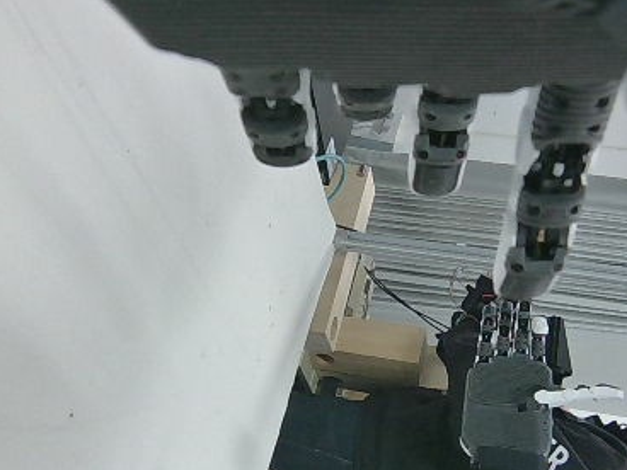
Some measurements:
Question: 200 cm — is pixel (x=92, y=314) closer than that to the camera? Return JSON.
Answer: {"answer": true}

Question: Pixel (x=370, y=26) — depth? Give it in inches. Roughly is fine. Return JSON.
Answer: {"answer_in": 4}

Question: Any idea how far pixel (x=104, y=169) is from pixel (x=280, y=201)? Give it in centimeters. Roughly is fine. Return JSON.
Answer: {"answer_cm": 47}

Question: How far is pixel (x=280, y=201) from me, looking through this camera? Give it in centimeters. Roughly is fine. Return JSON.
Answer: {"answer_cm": 118}

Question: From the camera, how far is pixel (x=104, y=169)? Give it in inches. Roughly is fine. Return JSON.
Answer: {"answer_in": 28}

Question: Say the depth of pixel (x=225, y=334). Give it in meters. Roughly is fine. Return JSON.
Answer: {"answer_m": 1.04}

